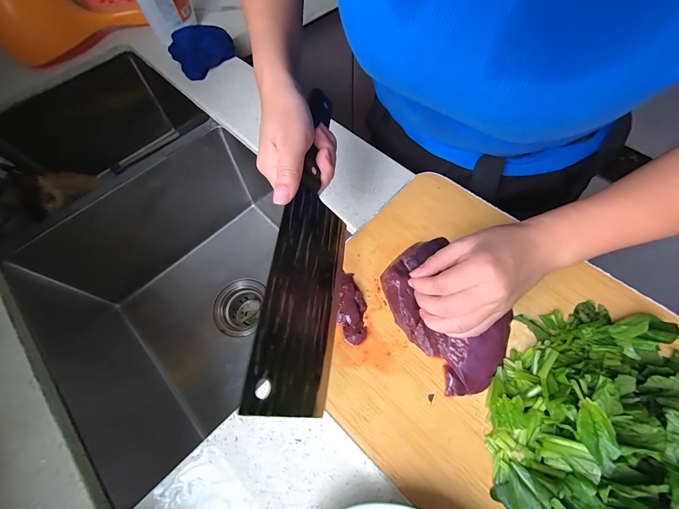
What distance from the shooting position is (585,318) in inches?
11.37

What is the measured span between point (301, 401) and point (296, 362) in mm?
28

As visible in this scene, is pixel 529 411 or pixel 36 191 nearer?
pixel 529 411

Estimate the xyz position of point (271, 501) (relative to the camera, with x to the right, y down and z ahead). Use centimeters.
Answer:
(-5.8, 20.9, 25.2)

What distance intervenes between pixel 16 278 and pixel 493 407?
0.584 metres

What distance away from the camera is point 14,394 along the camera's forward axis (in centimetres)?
30.5

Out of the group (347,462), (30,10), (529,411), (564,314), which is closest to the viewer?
(529,411)

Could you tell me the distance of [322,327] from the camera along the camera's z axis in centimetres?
25.2

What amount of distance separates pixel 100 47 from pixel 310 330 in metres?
0.735

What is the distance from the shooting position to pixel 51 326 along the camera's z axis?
0.432 metres

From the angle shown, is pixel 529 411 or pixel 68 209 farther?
pixel 68 209

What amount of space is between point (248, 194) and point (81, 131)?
43.4cm

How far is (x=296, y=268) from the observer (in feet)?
0.787

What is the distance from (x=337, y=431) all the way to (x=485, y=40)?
1.026ft

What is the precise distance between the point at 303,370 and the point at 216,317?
0.382 meters

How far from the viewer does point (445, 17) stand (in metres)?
0.164

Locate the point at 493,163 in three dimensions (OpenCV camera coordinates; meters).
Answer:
(0.178, -0.105, 0.346)

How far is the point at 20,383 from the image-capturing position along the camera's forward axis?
0.307 m

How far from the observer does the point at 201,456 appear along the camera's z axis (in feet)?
0.884

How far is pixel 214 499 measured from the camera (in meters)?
0.255

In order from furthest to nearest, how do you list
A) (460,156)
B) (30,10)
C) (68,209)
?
1. (30,10)
2. (68,209)
3. (460,156)

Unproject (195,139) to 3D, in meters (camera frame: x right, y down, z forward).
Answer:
(-0.240, -0.192, 0.495)
